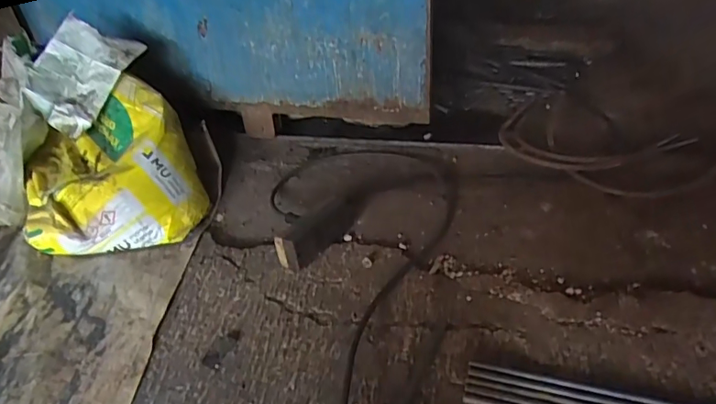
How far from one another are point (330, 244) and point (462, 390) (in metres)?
0.334

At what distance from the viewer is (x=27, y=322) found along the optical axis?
78.5 centimetres

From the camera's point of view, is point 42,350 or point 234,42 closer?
point 42,350

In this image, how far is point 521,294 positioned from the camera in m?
0.736

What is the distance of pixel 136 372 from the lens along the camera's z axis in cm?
69.7

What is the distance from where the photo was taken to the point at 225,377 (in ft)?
2.222

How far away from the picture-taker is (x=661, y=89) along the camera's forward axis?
3.923ft

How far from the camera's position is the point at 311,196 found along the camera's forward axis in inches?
38.57

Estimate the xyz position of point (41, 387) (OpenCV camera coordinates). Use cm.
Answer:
(-42.5, 24.9, 69.2)

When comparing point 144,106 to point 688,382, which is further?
point 144,106

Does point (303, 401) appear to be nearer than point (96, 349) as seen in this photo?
Yes

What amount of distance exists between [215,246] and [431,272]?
14.68 inches

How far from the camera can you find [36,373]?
71.1 centimetres

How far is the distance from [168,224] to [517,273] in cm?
59.1

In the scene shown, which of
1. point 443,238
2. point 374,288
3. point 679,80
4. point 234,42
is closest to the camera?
point 374,288

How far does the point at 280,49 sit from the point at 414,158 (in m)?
0.352

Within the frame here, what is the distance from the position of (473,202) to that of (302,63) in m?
0.446

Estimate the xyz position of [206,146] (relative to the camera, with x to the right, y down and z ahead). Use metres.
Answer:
(-0.319, -0.117, 1.086)

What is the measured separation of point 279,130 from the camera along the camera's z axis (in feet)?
3.881

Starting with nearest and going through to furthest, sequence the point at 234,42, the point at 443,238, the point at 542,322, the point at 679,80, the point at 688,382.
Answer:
the point at 688,382 < the point at 542,322 < the point at 443,238 < the point at 234,42 < the point at 679,80

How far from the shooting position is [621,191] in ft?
2.887

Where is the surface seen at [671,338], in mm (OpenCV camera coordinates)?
(397, 172, 651)

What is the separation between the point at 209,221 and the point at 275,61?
1.160 feet
